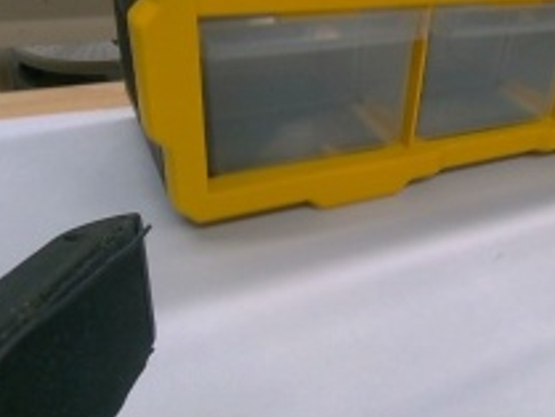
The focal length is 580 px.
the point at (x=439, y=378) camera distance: 0.222 m.
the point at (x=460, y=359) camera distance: 0.230 m.
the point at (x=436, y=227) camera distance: 0.306 m.
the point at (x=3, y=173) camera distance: 0.346 m.
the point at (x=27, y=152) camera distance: 0.366 m.
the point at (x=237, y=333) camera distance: 0.244 m.
